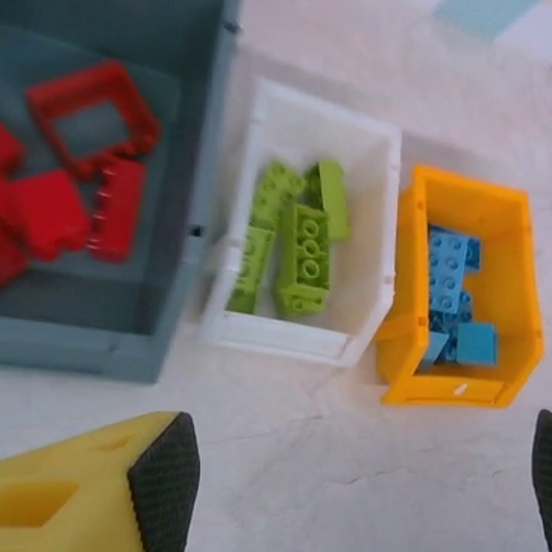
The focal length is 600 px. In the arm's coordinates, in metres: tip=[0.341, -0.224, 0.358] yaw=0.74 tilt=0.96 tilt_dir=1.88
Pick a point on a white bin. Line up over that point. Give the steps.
White bin: pixel (297, 129)
Where the gripper would land: (79, 455)
Error right in the picture ≈ 0.110 m
Error up in the picture ≈ 0.232 m
Picture right, in the arm's axes = (cos(yaw), sin(yaw)) = (cos(0.74), sin(0.74)) = (0.738, 0.674)
Picture up, in the arm's axes = (-sin(yaw), cos(yaw)) = (-0.674, 0.738)
Move = error right · picture right + error up · picture up = 0.110 · (0.738, 0.674) + 0.232 · (-0.674, 0.738) = (-0.075, 0.245) m
New position = tip + move = (0.341, -0.224) + (-0.075, 0.245) = (0.266, 0.021) m
Length of the move = √((-0.075)² + 0.245²) = 0.256 m
Lined up already (within 0.02 m)? 0.256 ≥ 0.02, so no
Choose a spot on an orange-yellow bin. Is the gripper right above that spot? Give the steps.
Orange-yellow bin: pixel (466, 205)
Where the gripper would land: (79, 455)
Error right in the picture ≈ 0.267 m
Error up in the picture ≈ 0.200 m
Picture right, in the arm's axes = (cos(yaw), sin(yaw)) = (cos(0.74), sin(0.74)) = (0.738, 0.674)
Picture up, in the arm's axes = (-sin(yaw), cos(yaw)) = (-0.674, 0.738)
Move = error right · picture right + error up · picture up = 0.267 · (0.738, 0.674) + 0.200 · (-0.674, 0.738) = (0.062, 0.328) m
New position = tip + move = (0.341, -0.224) + (0.062, 0.328) = (0.403, 0.104) m
Length of the move = √(0.062² + 0.328²) = 0.334 m
Lined up (within 0.02 m)? 0.334 ≥ 0.02, so no
